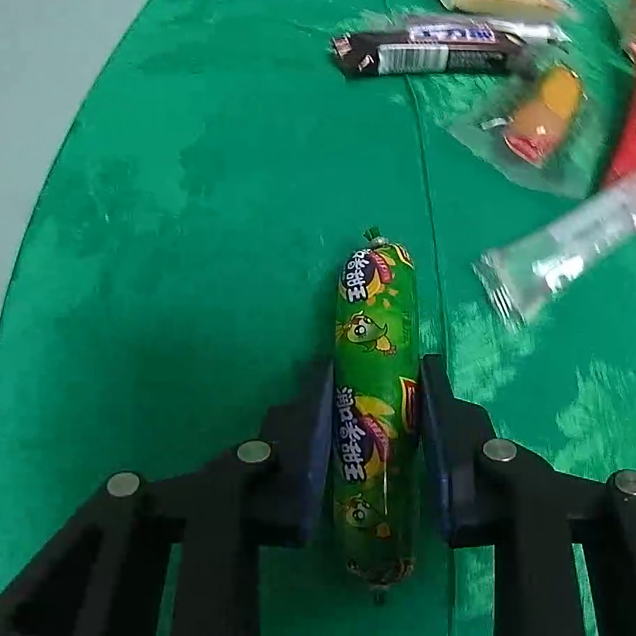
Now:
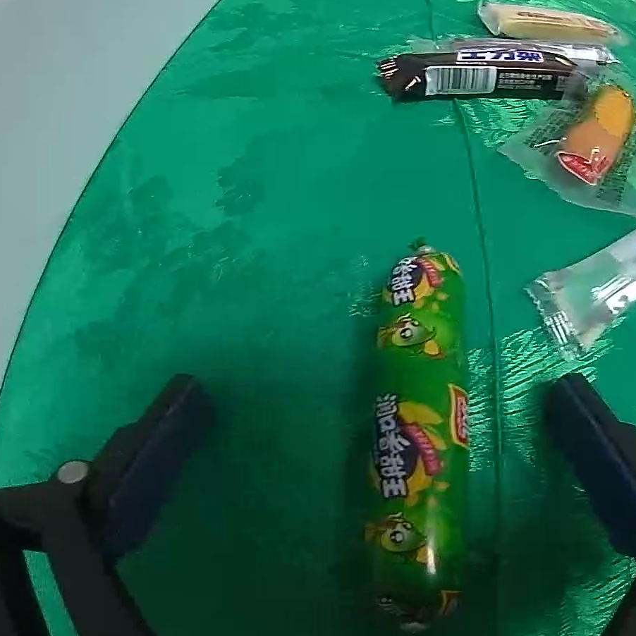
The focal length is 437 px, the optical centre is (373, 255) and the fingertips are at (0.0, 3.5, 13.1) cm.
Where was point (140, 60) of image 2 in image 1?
[98, 37]
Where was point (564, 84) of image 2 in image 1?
[514, 63]
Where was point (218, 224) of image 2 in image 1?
[183, 206]
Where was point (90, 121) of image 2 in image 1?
[53, 104]
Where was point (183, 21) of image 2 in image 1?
out of view
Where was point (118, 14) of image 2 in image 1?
out of view
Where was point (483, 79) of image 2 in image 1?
[434, 58]
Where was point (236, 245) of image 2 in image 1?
[201, 227]
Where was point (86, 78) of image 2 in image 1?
[49, 61]
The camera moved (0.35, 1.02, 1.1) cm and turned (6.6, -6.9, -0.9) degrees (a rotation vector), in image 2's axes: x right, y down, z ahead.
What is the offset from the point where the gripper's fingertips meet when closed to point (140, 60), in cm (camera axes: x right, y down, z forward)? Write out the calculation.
Same point in image 1: (98, 37)
Lens distortion: too large to triangulate
Depth by eye ≈ 19.9 cm
Right of the camera ≈ -12.9 cm
Down from the camera ≈ -10.8 cm
Offset = (right, down, depth) − fingertips = (-12.9, -10.8, 19.9) − (0.0, 3.5, 13.1) = (-12.9, -14.3, 6.8) cm
Would closing now pinch that exact spot? no
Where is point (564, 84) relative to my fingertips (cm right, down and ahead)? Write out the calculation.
Same point in image 1: (514, 63)
Lens distortion: large, but it has little effect on this depth
Without the rotation = (514, 63) rotated by (-6.6, 6.9, 0.9) degrees = (570, 116)
Disparity in y = 116 − 84 = 32 px
Pixels from centre = 116 − 255 = -139 px
Depth = (focal length × move down − pixels from centre × move ahead) ÷ disparity = (437 × 1.02 − (-139) × 1.1) ÷ 32 = (445.74 − (-152.9)) ÷ 32 = 598.64 ÷ 32 = 18.7 cm
Right of the camera ≈ 9.3 cm
Down from the camera ≈ -8.3 cm
Offset = (right, down, depth) − fingertips = (9.3, -8.3, 18.7) − (0.0, 3.5, 13.1) = (9.3, -11.8, 5.6) cm
Would closing now pinch that exact spot? no
